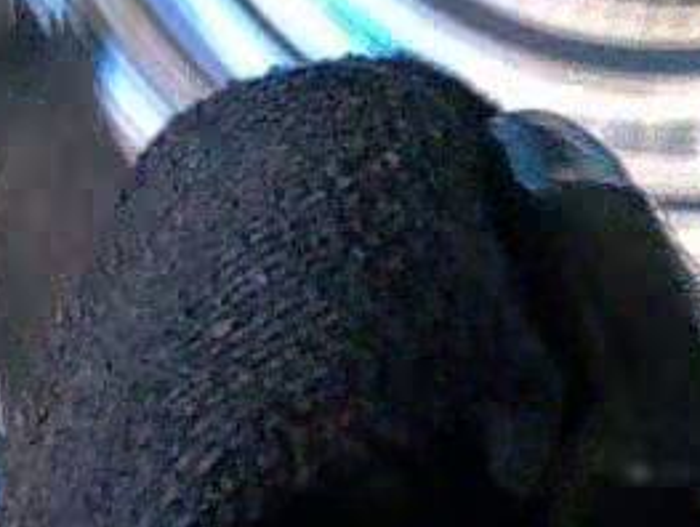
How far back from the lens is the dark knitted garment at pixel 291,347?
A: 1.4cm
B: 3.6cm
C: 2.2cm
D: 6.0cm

D

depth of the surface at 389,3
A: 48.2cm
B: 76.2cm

A

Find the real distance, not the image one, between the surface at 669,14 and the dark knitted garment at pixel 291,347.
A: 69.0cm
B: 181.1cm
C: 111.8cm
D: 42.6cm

D

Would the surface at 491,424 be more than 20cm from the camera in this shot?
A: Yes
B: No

B

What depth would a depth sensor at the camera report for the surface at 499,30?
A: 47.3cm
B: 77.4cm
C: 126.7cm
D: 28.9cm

A

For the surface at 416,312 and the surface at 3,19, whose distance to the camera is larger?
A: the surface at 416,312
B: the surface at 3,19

B

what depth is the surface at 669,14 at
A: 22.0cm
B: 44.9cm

B

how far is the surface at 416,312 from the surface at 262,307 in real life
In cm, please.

0.9cm

